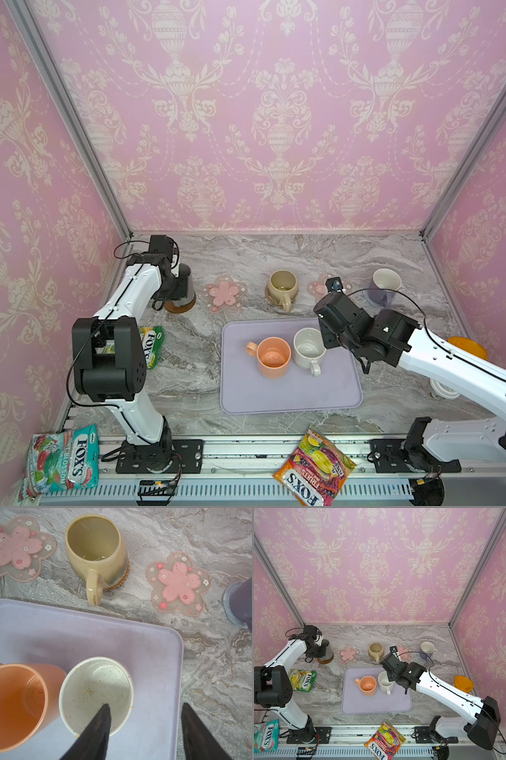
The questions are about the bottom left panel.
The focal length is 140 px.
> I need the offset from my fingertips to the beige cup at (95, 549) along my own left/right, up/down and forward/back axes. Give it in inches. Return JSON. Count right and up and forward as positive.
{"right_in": -3.8, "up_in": 3.9, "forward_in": 9.5}
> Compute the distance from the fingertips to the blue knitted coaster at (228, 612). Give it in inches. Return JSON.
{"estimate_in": 12.2}
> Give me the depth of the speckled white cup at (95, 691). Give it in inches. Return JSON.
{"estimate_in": 9.9}
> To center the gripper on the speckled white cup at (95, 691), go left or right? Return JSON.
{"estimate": "left"}
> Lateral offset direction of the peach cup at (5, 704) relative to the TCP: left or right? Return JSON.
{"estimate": "left"}
